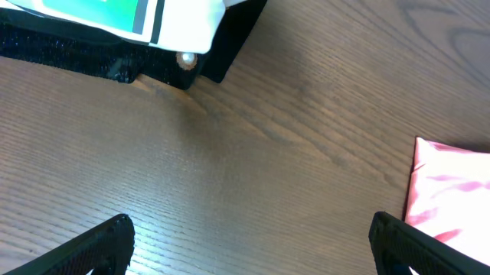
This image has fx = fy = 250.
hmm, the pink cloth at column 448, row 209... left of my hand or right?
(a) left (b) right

b

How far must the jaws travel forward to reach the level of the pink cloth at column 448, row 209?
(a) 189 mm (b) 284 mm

a

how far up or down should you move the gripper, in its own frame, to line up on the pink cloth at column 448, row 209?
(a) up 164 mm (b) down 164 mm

b

